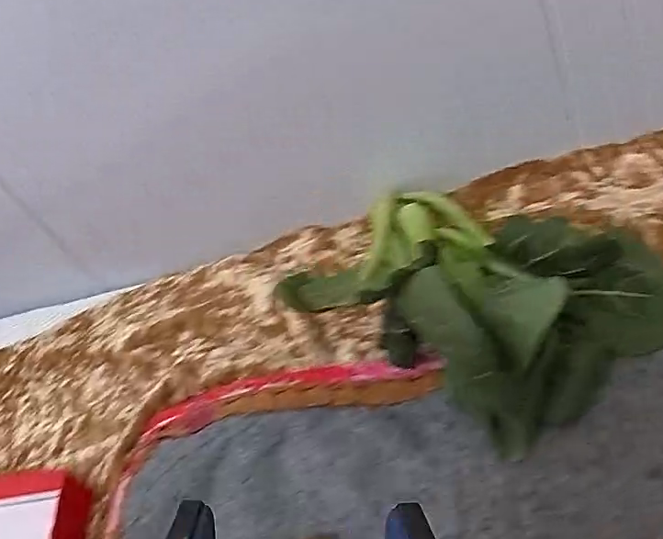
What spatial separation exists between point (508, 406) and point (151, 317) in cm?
28.0

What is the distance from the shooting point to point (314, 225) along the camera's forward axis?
399mm

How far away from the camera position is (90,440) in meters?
0.346

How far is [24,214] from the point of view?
1.333ft

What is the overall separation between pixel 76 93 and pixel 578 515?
361 mm

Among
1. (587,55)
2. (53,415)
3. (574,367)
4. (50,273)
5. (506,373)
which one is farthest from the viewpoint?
(50,273)

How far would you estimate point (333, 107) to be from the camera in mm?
329

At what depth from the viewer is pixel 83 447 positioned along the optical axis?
1.136 ft

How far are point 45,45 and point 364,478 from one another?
31.0 cm

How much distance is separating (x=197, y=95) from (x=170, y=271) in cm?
16.8

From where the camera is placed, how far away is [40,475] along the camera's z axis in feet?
1.043

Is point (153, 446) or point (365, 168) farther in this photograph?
point (365, 168)

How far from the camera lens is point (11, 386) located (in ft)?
1.398

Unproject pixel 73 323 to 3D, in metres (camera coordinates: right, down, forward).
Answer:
(-0.219, 0.041, 0.446)

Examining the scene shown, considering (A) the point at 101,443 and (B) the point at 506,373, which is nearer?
(B) the point at 506,373

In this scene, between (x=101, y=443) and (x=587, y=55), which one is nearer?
(x=587, y=55)

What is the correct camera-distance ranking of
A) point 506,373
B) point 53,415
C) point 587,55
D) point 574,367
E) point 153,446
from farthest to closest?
1. point 53,415
2. point 153,446
3. point 587,55
4. point 574,367
5. point 506,373

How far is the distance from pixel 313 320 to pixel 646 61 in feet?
0.831

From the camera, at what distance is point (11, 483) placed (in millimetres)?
329

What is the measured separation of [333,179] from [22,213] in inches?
9.79

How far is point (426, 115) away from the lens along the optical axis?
0.327 m

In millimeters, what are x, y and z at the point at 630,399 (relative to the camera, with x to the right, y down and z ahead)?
(131, 51, 217)

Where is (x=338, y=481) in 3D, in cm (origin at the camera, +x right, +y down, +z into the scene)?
(0.4, 10.0, 25.5)
